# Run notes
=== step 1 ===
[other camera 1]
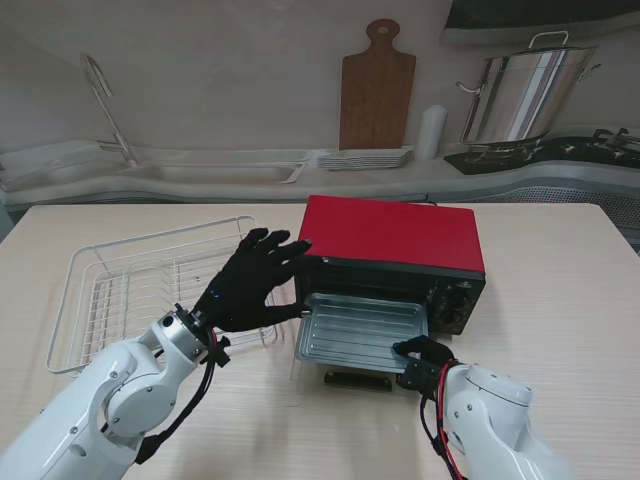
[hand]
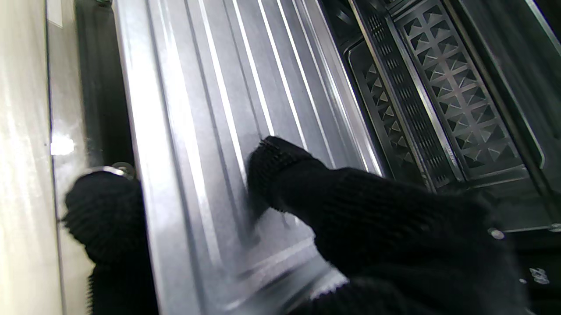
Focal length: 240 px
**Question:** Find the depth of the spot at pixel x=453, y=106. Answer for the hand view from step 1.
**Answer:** about 10.1 in

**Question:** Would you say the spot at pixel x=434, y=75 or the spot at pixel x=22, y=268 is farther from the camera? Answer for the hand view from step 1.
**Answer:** the spot at pixel x=434, y=75

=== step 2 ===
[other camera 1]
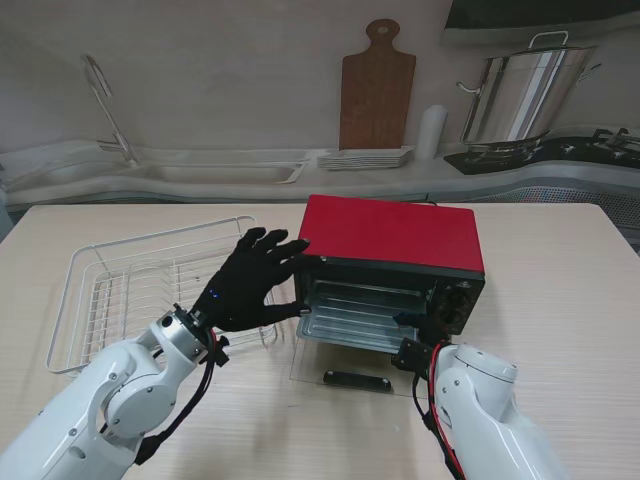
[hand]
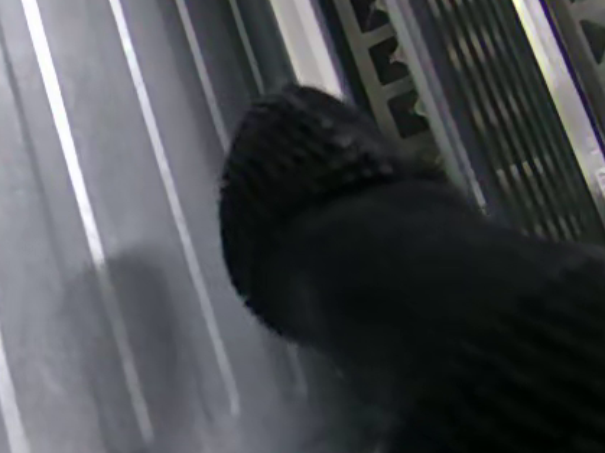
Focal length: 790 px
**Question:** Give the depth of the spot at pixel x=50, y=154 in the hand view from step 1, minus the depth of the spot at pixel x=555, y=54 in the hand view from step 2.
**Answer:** -6.6 in

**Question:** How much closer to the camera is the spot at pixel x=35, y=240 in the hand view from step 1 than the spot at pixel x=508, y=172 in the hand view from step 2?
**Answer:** 7.2 in

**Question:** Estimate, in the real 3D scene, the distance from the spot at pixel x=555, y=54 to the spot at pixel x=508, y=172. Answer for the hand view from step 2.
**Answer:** about 1.5 in

